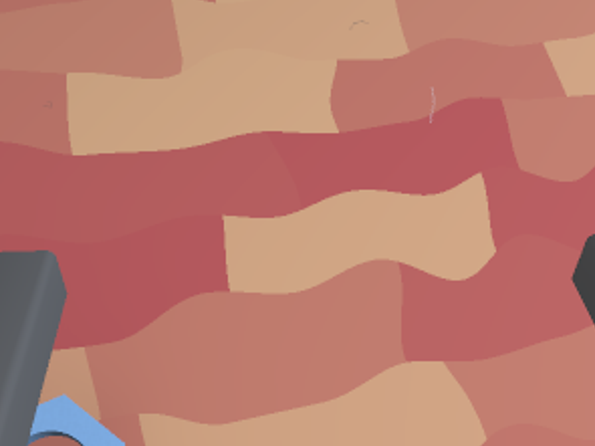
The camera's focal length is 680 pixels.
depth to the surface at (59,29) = 7 in
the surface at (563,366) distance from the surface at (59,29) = 6 in
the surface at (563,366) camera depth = 7 in
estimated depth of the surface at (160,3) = 7 in
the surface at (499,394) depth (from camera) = 7 in
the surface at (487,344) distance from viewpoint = 7 in
